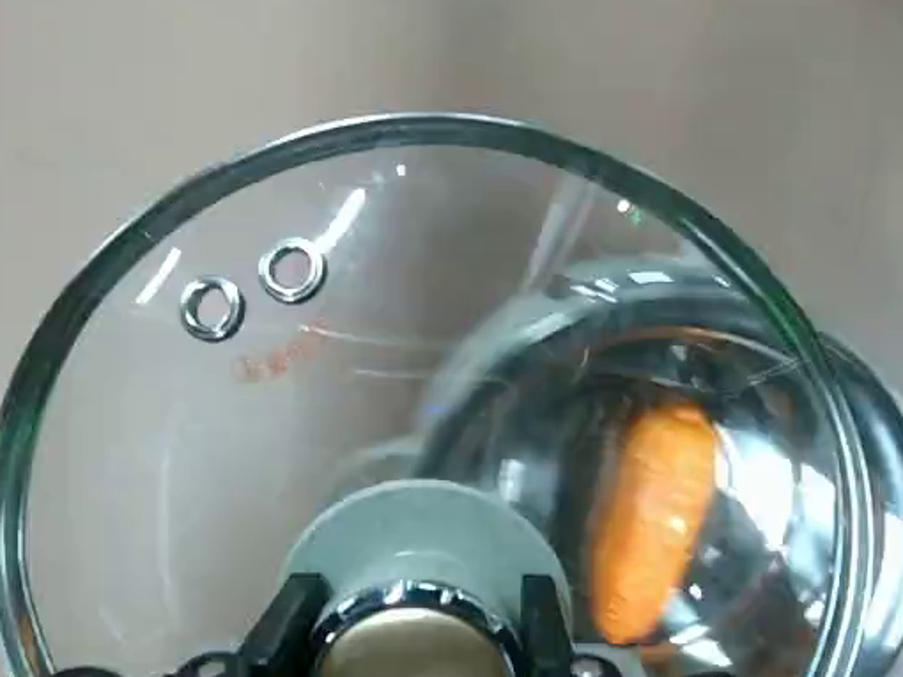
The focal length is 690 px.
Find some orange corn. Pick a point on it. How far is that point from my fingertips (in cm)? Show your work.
Where the fingertips would meet: at (423, 606), depth ~ 15.6 cm
Orange corn: at (647, 529), depth ~ 24.5 cm
Forward = object depth - fingertip depth = 24.5 - 15.6 = 8.9 cm
Right of the fingertips ~ 7.5 cm
Down from the fingertips ~ 0.1 cm
Total distance = sqrt(forward**2 + right**2 + down**2) = sqrt(8.9**2 + 7.5**2 + 0.1**2) = 11.6 cm
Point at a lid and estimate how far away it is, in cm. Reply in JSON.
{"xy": [186, 426], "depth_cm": 23.4}
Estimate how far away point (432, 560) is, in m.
0.137
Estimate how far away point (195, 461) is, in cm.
24.4
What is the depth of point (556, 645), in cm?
11.5
